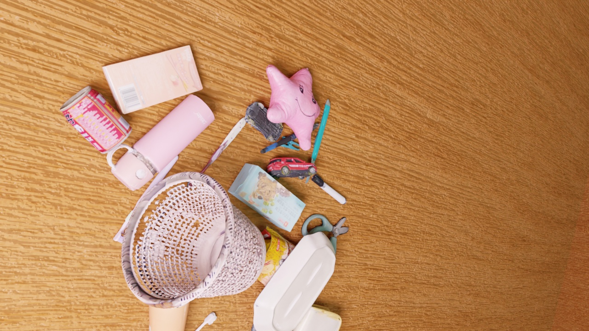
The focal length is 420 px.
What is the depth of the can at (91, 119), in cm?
68.5
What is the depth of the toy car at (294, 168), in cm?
95.2
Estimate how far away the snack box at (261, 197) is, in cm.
92.5
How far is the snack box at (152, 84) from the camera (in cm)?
75.2
